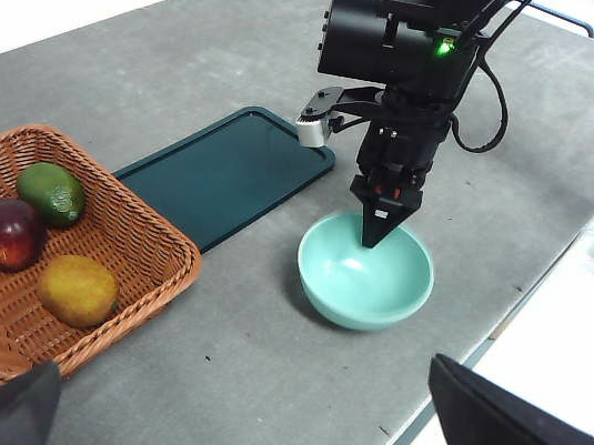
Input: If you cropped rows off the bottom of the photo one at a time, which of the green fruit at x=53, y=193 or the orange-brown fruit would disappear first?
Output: The orange-brown fruit.
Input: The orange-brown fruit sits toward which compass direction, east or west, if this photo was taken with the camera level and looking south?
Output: East.
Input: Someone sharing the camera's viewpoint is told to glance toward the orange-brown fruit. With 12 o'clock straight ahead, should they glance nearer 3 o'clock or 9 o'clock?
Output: 9 o'clock.
